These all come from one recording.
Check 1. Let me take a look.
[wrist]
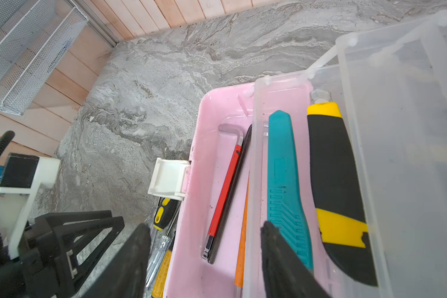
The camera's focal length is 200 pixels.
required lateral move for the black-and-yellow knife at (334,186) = right
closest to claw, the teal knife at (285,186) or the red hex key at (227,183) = teal knife
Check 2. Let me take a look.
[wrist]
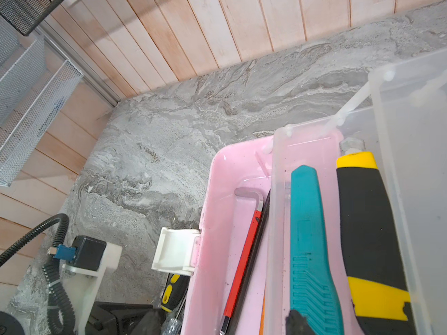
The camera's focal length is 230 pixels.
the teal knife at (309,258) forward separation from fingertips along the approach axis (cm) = 7.5
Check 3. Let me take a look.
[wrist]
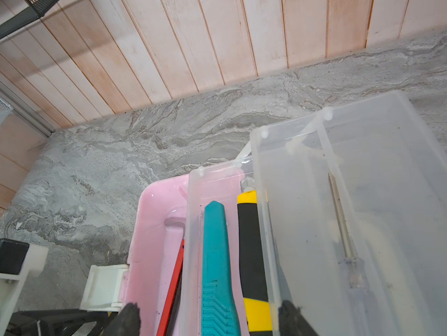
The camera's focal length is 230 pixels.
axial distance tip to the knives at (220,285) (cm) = 8.4
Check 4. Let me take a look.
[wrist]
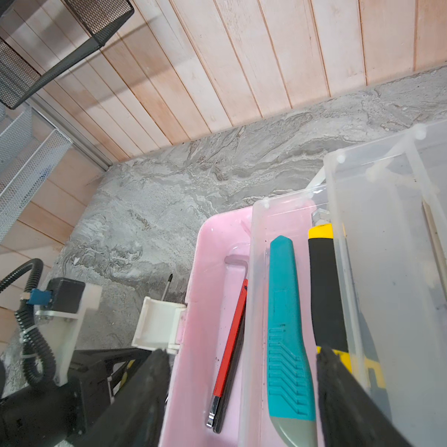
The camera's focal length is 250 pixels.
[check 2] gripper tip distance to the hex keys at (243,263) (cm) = 19.6
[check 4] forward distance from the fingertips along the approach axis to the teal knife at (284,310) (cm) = 9.3
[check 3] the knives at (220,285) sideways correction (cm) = right: 1.7
